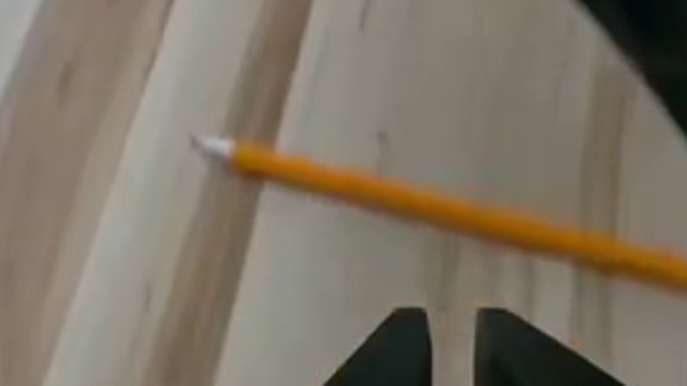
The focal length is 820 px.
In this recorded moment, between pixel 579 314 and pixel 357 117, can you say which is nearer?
pixel 579 314

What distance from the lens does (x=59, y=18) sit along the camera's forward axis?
0.901 feet

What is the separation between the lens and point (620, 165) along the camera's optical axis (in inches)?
9.25

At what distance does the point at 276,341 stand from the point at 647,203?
112 millimetres

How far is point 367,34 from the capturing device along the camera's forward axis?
262 millimetres

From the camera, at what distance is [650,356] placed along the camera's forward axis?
0.690ft

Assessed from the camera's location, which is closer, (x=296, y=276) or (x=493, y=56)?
(x=296, y=276)

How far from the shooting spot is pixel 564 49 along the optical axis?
254 mm

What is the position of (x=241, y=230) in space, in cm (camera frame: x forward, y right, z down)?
(23.6, -2.9, 1.1)

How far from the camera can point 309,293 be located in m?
0.226

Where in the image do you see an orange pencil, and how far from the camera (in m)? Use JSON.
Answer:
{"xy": [539, 243], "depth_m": 0.226}

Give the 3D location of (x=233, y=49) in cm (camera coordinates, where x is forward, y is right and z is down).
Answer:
(26.4, -3.4, -4.6)

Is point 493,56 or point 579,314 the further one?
point 493,56

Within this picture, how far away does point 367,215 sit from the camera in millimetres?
235

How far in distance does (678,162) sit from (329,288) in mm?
108

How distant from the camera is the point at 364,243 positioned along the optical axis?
231 millimetres

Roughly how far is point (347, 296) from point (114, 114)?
0.308 feet

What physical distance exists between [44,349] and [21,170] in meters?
0.057
